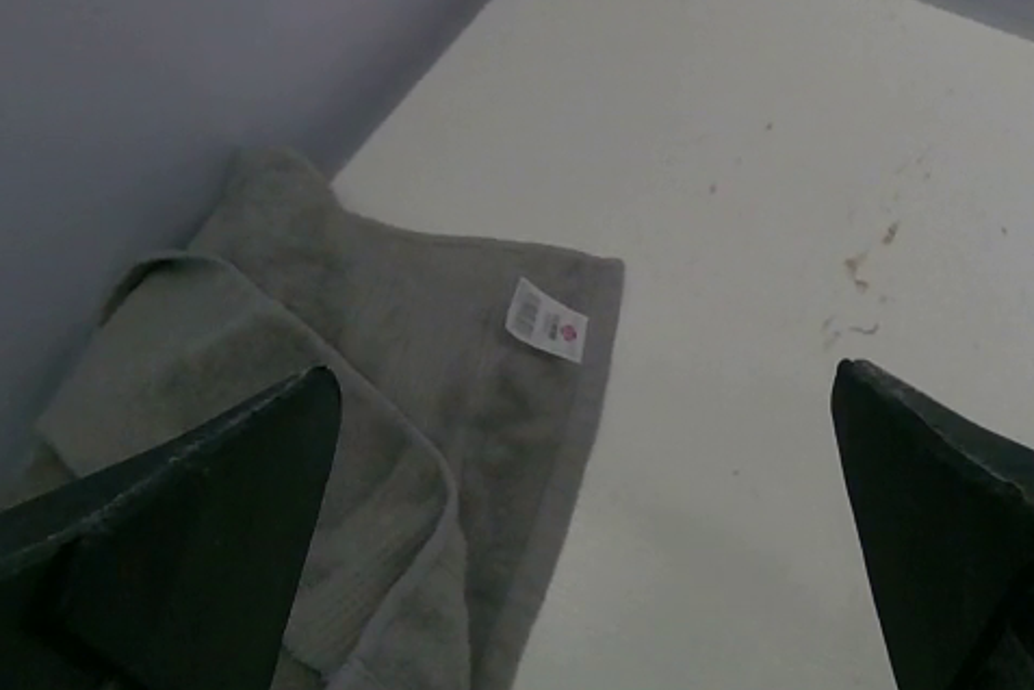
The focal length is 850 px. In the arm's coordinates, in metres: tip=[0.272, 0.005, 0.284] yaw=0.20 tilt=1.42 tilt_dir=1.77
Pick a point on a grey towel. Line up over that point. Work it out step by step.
Grey towel: at (469, 430)
Going straight down, the gripper lands at: (593, 630)
Gap right in the image ≈ -0.062 m
Gap up in the image ≈ 0.088 m
Image right, in the arm's axes = (cos(yaw), sin(yaw)) = (cos(0.20), sin(0.20)) = (0.980, 0.199)
Image up, in the arm's axes = (-sin(yaw), cos(yaw)) = (-0.199, 0.980)
Move = gap right × image right + gap up × image up = -0.062 × (0.980, 0.199) + 0.088 × (-0.199, 0.980) = (-0.078, 0.074) m
Goal = tip + move = (0.272, 0.005) + (-0.078, 0.074) = (0.194, 0.079) m
Distance to move = √((-0.078)² + 0.074²) = 0.108 m
Already lined up (within 0.02 m)? 0.108 ≥ 0.02, so no
